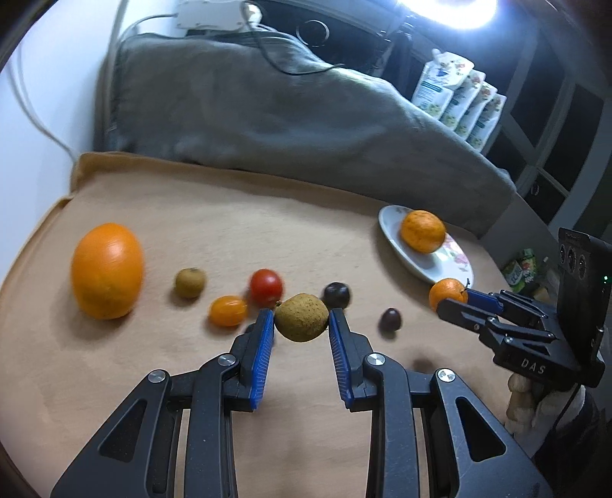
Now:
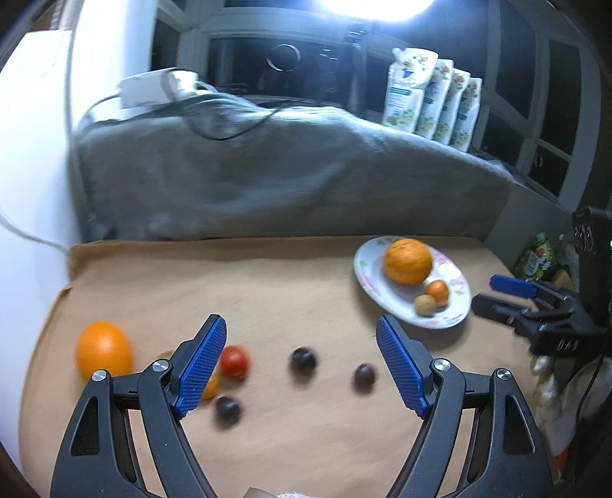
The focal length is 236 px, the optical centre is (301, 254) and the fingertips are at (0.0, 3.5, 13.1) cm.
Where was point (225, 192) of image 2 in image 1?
[271, 124]
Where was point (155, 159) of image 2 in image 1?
[205, 79]
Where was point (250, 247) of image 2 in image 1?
[279, 186]
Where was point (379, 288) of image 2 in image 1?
[399, 246]
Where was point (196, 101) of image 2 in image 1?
[264, 35]
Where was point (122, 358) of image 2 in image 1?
[133, 272]
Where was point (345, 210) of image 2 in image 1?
[376, 171]
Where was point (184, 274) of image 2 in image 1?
[208, 198]
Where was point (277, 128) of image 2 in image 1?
[335, 80]
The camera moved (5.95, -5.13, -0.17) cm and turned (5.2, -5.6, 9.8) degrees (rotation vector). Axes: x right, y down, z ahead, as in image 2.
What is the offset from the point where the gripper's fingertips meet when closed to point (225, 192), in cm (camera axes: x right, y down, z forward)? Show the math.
Same point in image 1: (271, 124)
Lens distortion: significant, but it mostly cancels in the depth
Without the rotation = (271, 124) rotated by (-5.2, 5.6, -9.8) degrees = (276, 156)
Parallax in x = 276 - 225 = 51 px
Pixels from centre = 276 - 301 = -25 px
Depth = (focal length * move right - pixels from centre * move ahead) / parallax = (236 * 5.95 - (-25) * (-0.17)) / 51 = (1404.2 - 4.25) / 51 = 1399.95 / 51 = 27.4 cm
Right of the camera ~ -9.5 cm
Down from the camera ~ -7.7 cm
From the fingertips = (right, down, depth) - fingertips = (-9.5, -7.7, 27.4) - (0.0, 3.5, 13.1) = (-9.5, -11.2, 14.3) cm
Between the fingers? no
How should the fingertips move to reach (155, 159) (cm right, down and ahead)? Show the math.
Same point in image 1: (205, 79)
Lens distortion: significant, but it mostly cancels in the depth
Without the rotation = (205, 79) rotated by (-5.2, 5.6, -9.8) degrees = (212, 131)
Parallax in x = 212 - 155 = 57 px
Pixels from centre = 212 - 301 = -89 px
Depth = (focal length * move right - pixels from centre * move ahead) / parallax = (236 * 5.95 - (-89) * (-0.17)) / 57 = (1404.2 - 15.13) / 57 = 1389.07 / 57 = 24.4 cm
Right of the camera ~ -18.9 cm
Down from the camera ~ -12.2 cm
From the fingertips = (right, down, depth) - fingertips = (-18.9, -12.2, 24.4) - (0.0, 3.5, 13.1) = (-18.9, -15.7, 11.3) cm
Between the fingers? no
